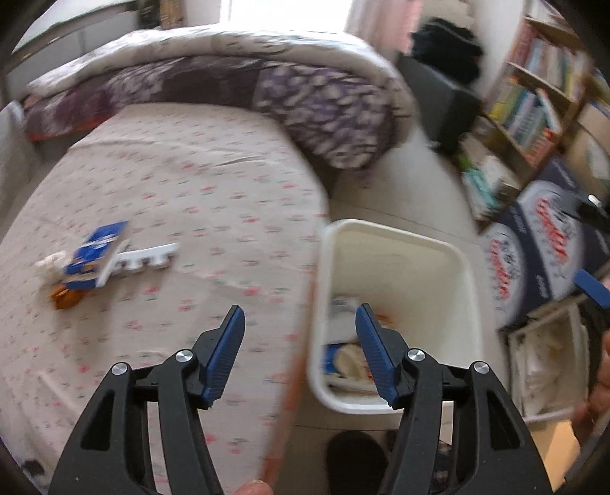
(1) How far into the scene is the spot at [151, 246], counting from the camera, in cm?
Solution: 23.3 cm
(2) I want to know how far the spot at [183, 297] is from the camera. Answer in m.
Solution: 0.212 m
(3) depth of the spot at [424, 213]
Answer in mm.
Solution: 725 mm
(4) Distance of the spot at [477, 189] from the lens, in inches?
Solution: 27.3 in
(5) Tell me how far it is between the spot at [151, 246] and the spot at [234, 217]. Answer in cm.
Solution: 10.6 cm
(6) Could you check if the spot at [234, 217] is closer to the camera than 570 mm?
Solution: Yep
